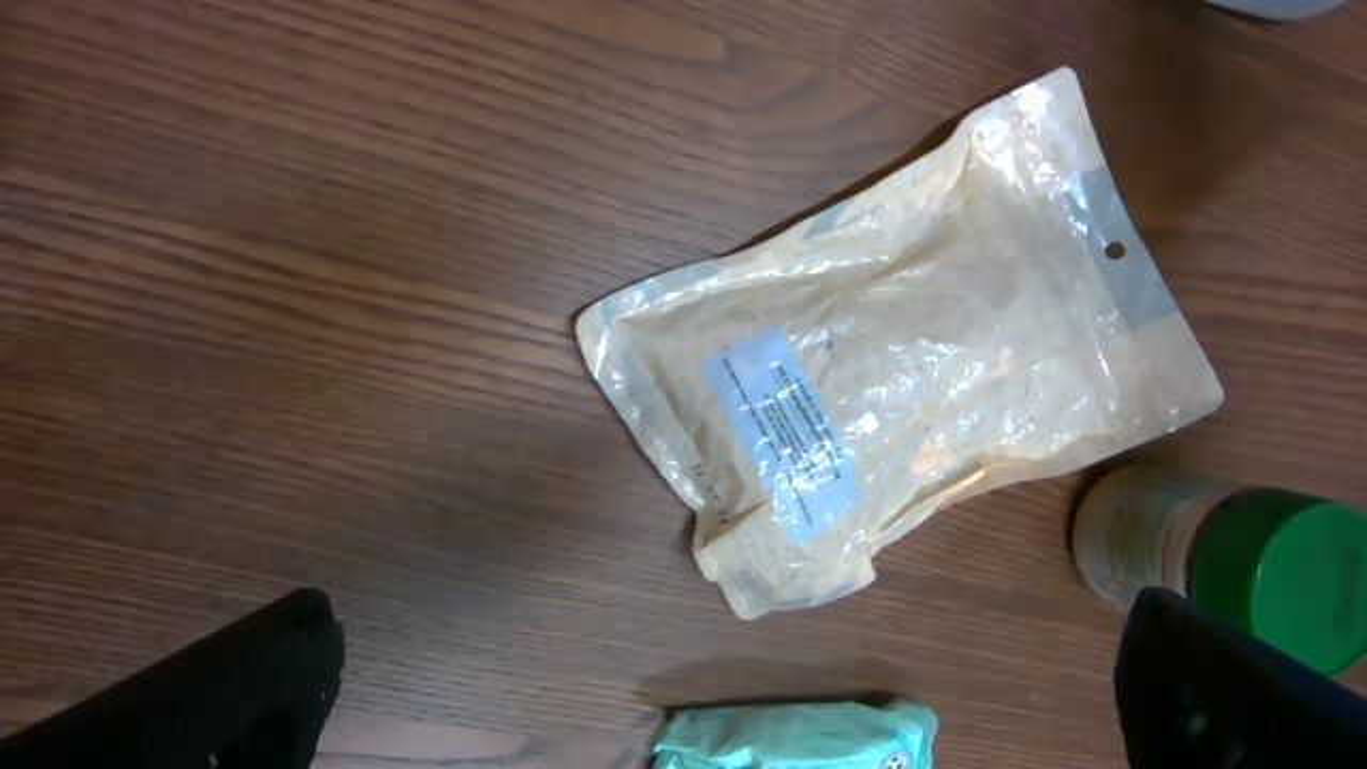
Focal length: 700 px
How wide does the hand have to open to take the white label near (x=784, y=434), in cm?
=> 3.2 centimeters
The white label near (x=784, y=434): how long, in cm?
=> 7.5 centimeters
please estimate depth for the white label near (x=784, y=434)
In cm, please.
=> 25.5 centimeters
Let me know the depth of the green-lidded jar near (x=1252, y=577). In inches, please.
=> 9.6 inches
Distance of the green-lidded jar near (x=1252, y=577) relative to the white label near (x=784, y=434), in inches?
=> 6.8 inches
